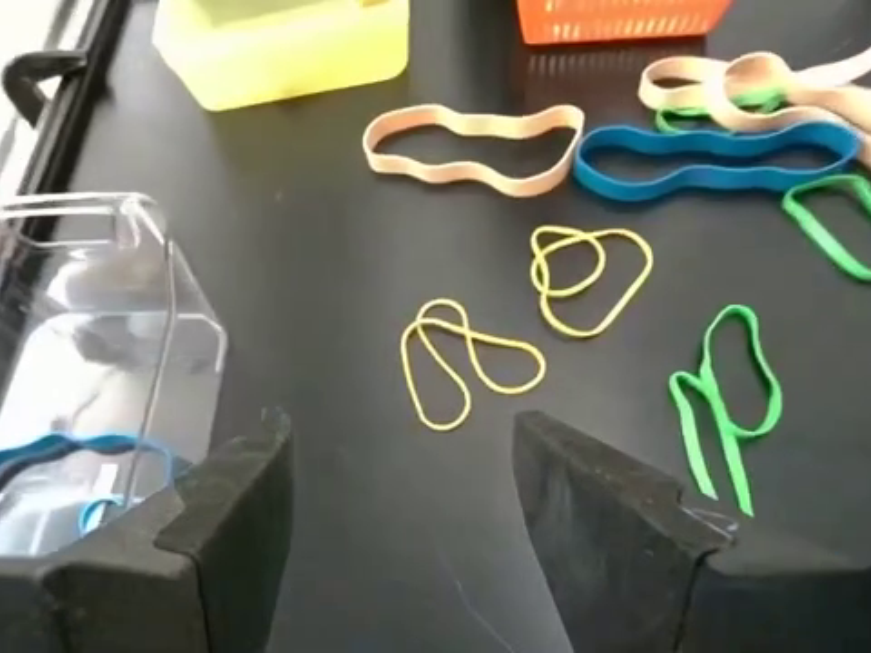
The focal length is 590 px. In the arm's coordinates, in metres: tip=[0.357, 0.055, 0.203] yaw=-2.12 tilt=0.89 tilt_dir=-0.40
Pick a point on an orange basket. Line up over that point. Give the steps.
Orange basket: pixel (585, 26)
Spot straight below the gripper: (457, 580)
Gap right in the picture ≈ 0.125 m
Gap up in the picture ≈ 0.358 m
Picture right, in the arm's axes = (cos(yaw), sin(yaw)) = (cos(-2.12), sin(-2.12)) = (-0.522, -0.853)
Picture up, in the arm's axes = (-sin(yaw), cos(yaw)) = (0.853, -0.522)
Move = gap right × picture right + gap up × picture up = 0.125 × (-0.522, -0.853) + 0.358 × (0.853, -0.522) = (0.240, -0.294) m
Goal = tip + move = (0.357, 0.055) + (0.240, -0.294) = (0.597, -0.239) m
Length of the move = √(0.240² + (-0.294)²) = 0.380 m
Already lined up (within 0.02 m)? 0.380 ≥ 0.02, so no
